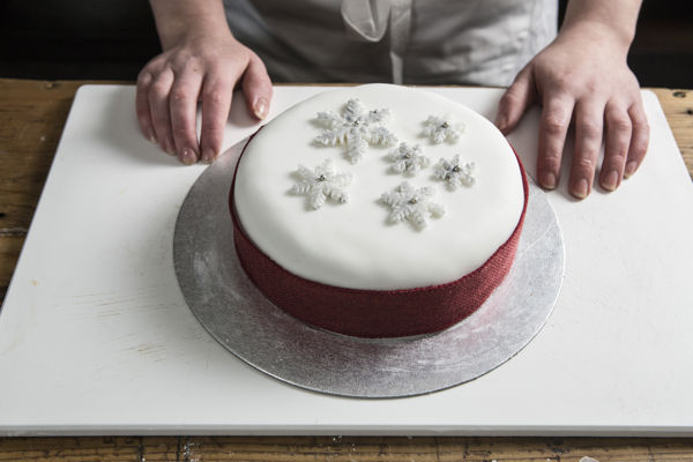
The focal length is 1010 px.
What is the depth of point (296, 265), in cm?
69.5
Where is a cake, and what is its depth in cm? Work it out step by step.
Location: (378, 211)
Endpoints: (232, 211), (526, 207)
Size in pixels = √((526 − 232)² + (211 − 207)²) = 294 px
Physical size ≈ 20.8 cm
Depth = focal length × physical size ÷ size in pixels = 1010 × 20.8 ÷ 294 = 71.5 cm
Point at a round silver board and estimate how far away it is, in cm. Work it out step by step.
Location: (343, 352)
Endpoints: (180, 287), (537, 332)
Size in pixels = √((537 − 180)² + (332 − 287)²) = 360 px
Physical size ≈ 26.0 cm
Depth = focal length × physical size ÷ size in pixels = 1010 × 26.0 ÷ 360 = 72.9 cm
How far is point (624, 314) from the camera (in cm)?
74.1
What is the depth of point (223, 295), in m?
0.75
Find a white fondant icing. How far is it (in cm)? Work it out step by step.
Location: (365, 216)
Endpoints: (236, 195), (522, 200)
Size in pixels = √((522 − 236)² + (200 − 195)²) = 286 px
Physical size ≈ 20.1 cm
Depth = focal length × physical size ÷ size in pixels = 1010 × 20.1 ÷ 286 = 71.0 cm
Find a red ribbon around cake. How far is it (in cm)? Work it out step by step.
Location: (377, 302)
Endpoints: (254, 283), (490, 292)
Size in pixels = √((490 − 254)² + (292 − 283)²) = 236 px
Physical size ≈ 16.6 cm
Depth = focal length × physical size ÷ size in pixels = 1010 × 16.6 ÷ 236 = 71.0 cm
